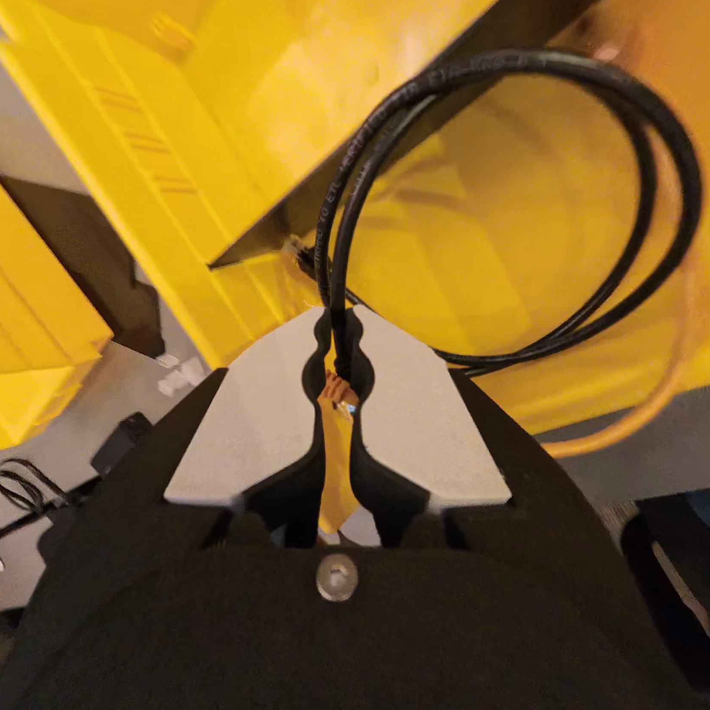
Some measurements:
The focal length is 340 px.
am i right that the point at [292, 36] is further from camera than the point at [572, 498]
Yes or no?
Yes
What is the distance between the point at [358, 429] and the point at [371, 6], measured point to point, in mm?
206 millimeters
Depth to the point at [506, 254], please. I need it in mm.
185 millimeters
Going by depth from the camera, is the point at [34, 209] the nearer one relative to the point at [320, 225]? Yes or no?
No
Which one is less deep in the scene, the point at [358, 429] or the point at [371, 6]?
The point at [358, 429]
